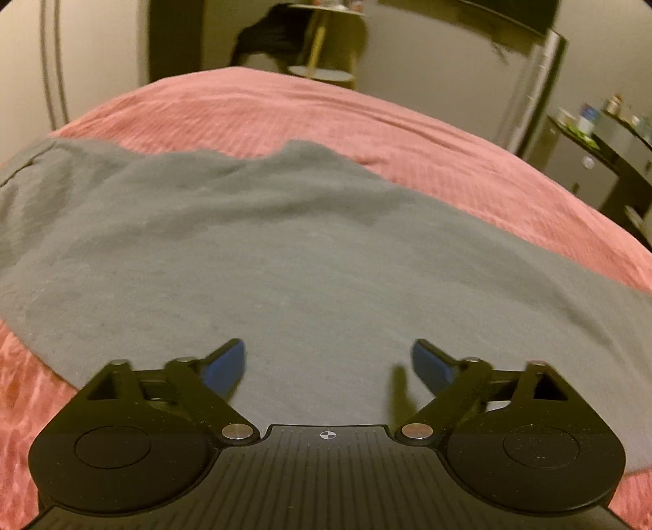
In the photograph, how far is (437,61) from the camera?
4.708 ft

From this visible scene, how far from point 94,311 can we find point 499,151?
64.3cm

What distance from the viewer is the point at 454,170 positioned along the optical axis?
1.251 ft

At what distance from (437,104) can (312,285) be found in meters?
1.908

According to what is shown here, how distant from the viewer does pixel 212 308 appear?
17.1 centimetres

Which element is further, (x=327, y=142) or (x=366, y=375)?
(x=327, y=142)

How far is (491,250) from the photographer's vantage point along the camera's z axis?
234 millimetres

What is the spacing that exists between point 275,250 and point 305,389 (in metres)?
0.099

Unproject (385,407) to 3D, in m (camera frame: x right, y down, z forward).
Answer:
(0.031, 0.073, 0.149)

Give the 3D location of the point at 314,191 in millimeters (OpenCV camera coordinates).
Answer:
(-10, -65, 243)

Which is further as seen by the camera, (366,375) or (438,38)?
(438,38)

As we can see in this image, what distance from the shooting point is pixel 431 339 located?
0.592 ft

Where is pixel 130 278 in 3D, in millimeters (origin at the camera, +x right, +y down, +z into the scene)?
(-128, 5, 169)

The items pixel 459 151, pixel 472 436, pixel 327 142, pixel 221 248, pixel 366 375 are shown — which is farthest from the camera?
pixel 459 151

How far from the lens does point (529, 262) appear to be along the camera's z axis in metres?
0.232

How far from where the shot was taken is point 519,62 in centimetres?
118.6

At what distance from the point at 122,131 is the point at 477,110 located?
1.876 metres

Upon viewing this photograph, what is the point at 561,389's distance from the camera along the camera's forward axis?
2.63 inches

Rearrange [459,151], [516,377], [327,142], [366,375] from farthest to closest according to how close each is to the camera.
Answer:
1. [459,151]
2. [327,142]
3. [366,375]
4. [516,377]

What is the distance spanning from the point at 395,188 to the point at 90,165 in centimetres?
30.3

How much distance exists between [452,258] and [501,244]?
0.198 ft

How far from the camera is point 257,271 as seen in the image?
194 millimetres
